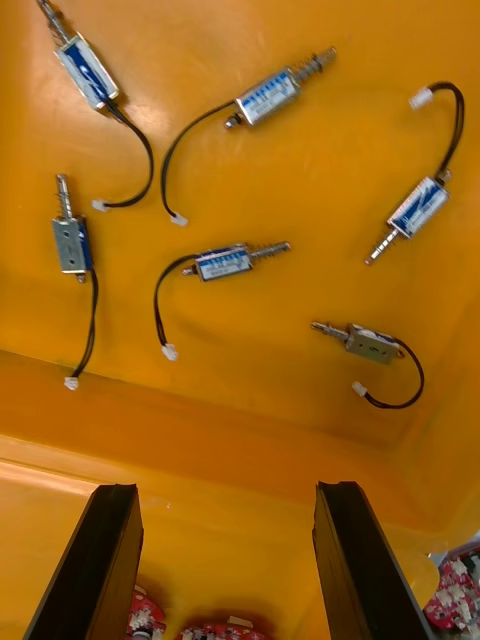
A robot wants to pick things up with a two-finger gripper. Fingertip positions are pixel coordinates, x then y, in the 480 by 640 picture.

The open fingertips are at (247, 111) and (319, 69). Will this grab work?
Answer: No

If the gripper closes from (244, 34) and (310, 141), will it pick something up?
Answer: Yes

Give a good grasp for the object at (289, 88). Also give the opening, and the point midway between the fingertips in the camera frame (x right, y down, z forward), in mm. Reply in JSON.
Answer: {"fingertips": [[259, 54], [297, 125]], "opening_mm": 37, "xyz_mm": [24, -110, 195]}

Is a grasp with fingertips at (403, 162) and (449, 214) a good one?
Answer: Yes

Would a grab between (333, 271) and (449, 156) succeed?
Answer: No

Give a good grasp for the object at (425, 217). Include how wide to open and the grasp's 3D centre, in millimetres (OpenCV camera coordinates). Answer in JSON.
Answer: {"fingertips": [[371, 200], [417, 245]], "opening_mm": 38, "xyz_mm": [91, -48, 217]}

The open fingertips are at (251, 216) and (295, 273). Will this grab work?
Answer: Yes

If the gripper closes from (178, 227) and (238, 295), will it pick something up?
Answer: Yes

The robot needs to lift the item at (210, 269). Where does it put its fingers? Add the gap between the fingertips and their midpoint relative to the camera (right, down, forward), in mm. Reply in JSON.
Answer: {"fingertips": [[177, 232], [227, 294]], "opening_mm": 45, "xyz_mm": [-16, -26, 225]}

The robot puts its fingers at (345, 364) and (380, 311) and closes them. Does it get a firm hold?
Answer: Yes

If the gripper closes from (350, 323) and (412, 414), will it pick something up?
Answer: No

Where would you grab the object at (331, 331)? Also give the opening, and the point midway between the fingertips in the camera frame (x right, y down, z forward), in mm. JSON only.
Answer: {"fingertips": [[346, 367], [417, 325]], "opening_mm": 50, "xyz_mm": [93, 23, 243]}

